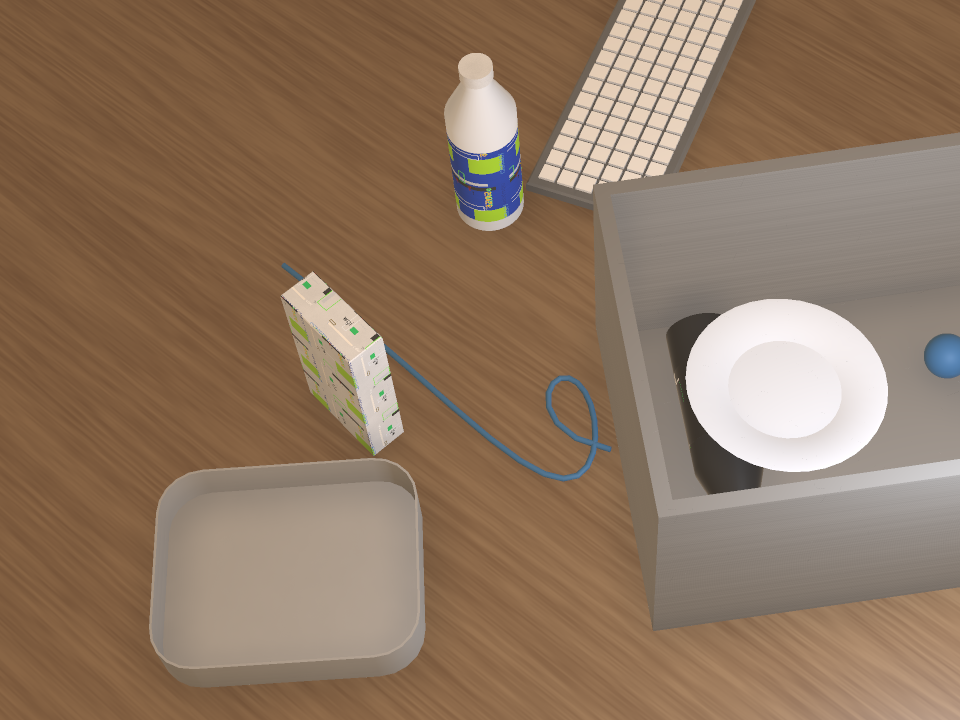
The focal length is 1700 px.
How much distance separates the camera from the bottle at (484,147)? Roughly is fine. 1.5m
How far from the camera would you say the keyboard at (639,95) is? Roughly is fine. 1.7m
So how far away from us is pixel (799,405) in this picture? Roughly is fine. 1.4m
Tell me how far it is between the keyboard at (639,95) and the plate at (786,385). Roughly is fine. 0.4m
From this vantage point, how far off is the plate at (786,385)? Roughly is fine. 1.4m
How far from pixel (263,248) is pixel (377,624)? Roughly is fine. 0.4m
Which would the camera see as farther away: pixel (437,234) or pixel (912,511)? Pixel (437,234)
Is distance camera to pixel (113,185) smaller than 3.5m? Yes
